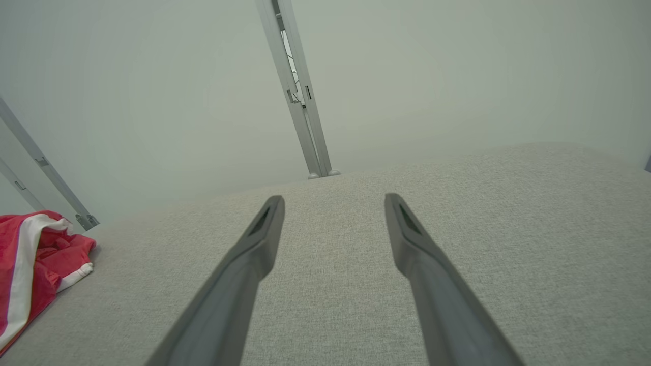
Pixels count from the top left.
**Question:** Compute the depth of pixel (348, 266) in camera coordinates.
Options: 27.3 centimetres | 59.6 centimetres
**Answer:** 27.3 centimetres

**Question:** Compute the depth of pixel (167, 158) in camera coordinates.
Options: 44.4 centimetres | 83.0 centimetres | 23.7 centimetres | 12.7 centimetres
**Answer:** 83.0 centimetres

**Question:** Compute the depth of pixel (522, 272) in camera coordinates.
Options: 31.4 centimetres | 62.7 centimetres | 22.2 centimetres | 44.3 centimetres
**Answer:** 22.2 centimetres

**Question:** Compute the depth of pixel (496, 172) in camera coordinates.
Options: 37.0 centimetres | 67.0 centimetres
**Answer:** 37.0 centimetres

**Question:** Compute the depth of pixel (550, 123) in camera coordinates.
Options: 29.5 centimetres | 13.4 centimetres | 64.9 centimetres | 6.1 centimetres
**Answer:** 64.9 centimetres

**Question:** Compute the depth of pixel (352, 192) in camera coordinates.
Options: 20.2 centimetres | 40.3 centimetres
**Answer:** 40.3 centimetres

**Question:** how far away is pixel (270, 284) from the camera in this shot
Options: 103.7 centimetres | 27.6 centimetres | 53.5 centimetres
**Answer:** 27.6 centimetres

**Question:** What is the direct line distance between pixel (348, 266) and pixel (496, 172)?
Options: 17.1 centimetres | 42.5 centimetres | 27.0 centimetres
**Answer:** 27.0 centimetres

